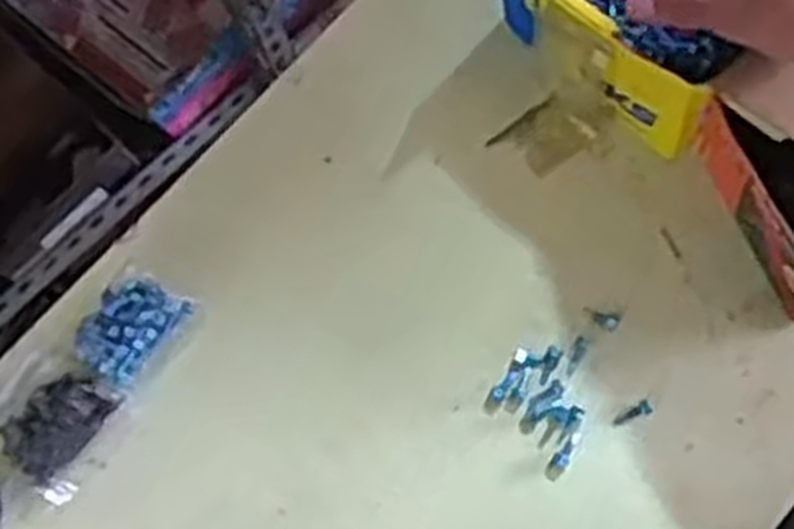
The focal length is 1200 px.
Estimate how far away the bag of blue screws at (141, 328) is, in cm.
67.9
